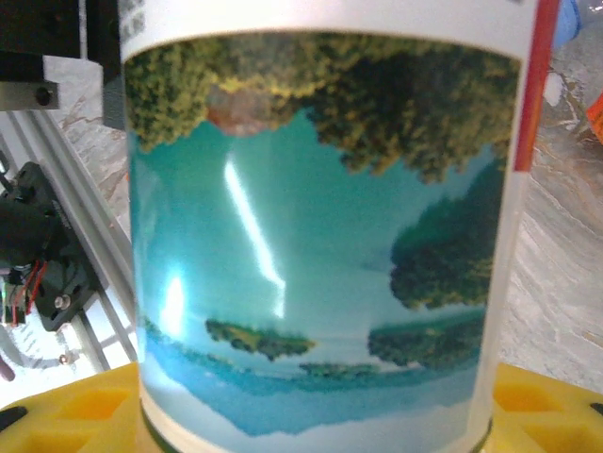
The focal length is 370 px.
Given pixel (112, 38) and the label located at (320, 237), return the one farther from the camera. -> pixel (112, 38)
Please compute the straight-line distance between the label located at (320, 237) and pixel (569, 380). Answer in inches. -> 8.3 inches
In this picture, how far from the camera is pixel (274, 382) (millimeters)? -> 46 millimeters
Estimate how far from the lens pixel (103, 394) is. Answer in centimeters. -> 7.1 centimeters
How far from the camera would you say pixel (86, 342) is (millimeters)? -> 331 millimeters
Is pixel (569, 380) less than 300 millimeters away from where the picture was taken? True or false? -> true
